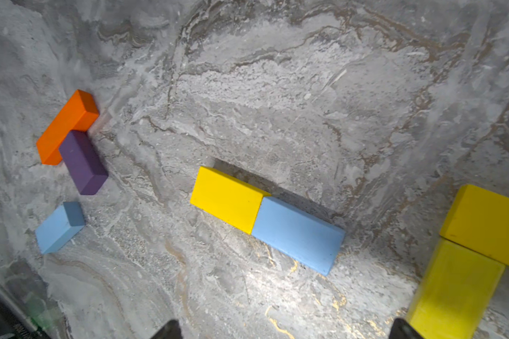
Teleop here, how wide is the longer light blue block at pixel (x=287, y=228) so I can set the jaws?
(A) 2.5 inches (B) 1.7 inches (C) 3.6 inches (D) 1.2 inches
D
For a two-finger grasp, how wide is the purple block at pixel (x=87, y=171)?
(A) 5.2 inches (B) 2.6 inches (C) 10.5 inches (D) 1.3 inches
D
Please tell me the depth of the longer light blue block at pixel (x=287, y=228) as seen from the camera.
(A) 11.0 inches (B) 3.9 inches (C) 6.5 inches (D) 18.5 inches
C
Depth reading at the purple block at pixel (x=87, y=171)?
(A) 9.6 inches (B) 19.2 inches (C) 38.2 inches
A
